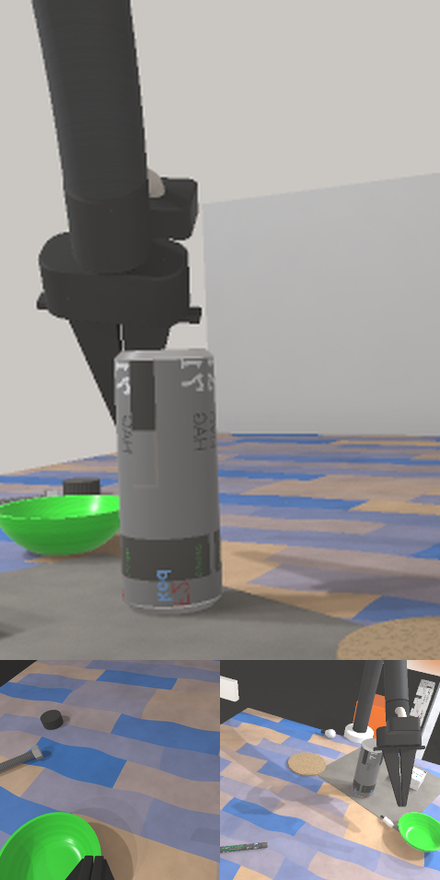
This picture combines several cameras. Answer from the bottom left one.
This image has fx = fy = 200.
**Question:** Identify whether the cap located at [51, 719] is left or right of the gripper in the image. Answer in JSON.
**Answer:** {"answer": "left"}

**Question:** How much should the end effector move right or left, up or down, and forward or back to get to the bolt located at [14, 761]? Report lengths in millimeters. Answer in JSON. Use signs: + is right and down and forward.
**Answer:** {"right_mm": -129, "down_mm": -63, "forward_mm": 168}

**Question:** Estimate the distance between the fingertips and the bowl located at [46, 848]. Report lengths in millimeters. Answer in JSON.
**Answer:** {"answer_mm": 105}

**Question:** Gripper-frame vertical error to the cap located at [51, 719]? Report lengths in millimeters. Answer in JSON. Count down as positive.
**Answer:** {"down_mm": -132}

